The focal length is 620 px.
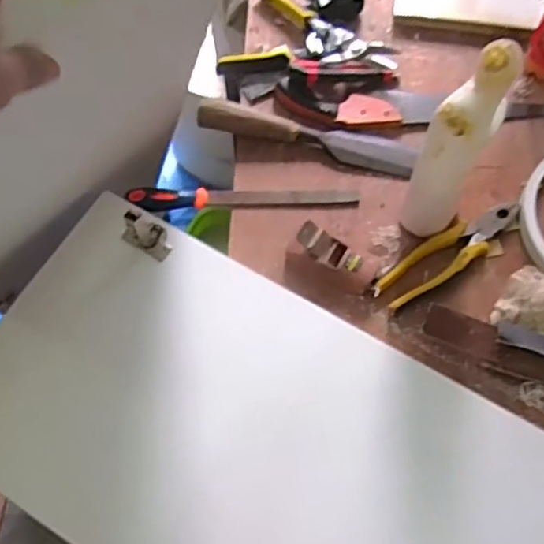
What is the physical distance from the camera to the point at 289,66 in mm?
852

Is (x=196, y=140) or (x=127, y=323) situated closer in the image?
(x=127, y=323)

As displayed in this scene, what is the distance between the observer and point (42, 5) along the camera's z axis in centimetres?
38.1

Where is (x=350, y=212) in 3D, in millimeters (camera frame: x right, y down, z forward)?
(98, -73, 789)

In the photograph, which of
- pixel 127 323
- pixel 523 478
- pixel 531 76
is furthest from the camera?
pixel 531 76

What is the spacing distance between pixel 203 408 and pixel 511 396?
33.9 cm

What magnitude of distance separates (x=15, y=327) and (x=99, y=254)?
0.416 ft

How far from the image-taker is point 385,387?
2.134 feet

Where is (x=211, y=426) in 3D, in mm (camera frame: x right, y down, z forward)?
(-67, 170, 668)

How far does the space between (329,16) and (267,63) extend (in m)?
0.11

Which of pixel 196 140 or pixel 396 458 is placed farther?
pixel 196 140

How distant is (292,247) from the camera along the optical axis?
735 mm

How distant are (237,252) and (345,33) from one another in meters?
0.35

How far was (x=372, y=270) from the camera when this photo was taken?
72.9cm

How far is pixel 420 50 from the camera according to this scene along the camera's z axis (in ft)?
2.98

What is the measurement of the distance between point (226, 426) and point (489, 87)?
42.5 cm

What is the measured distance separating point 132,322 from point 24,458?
185 mm

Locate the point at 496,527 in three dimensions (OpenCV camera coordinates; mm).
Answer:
(225, 258, 609)

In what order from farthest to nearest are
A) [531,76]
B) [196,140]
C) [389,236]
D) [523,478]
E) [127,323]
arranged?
1. [196,140]
2. [531,76]
3. [389,236]
4. [127,323]
5. [523,478]

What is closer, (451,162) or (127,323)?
(451,162)

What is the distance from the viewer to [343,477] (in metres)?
0.64

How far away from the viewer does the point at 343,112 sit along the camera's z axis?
2.744 ft

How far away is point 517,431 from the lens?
0.62 m
